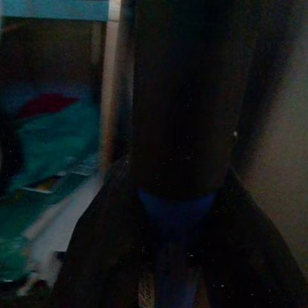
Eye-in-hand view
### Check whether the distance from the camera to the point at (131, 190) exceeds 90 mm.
no

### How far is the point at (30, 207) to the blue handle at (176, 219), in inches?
16.7 in

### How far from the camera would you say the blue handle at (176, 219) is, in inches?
2.5 in

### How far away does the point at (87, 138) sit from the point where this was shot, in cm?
51.5 cm

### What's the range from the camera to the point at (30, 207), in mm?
425 mm

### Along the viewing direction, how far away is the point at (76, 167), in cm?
49.8 cm

